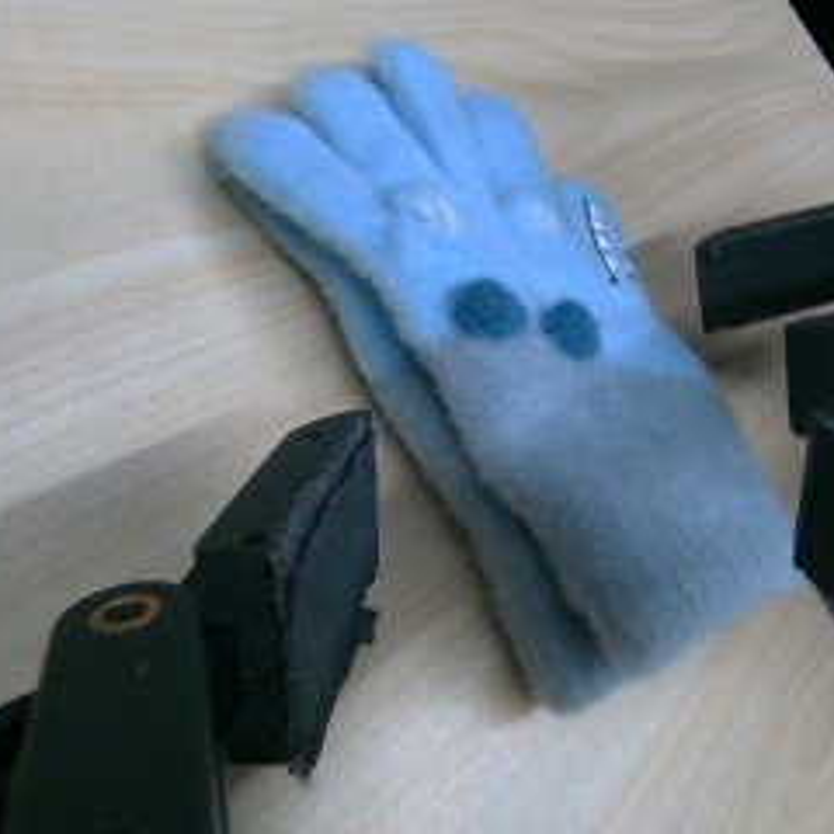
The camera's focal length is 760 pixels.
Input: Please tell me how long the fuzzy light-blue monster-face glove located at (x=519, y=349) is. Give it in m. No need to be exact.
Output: 0.13 meters.
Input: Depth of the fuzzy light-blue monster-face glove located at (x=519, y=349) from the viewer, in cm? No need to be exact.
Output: Depth: 13 centimeters.
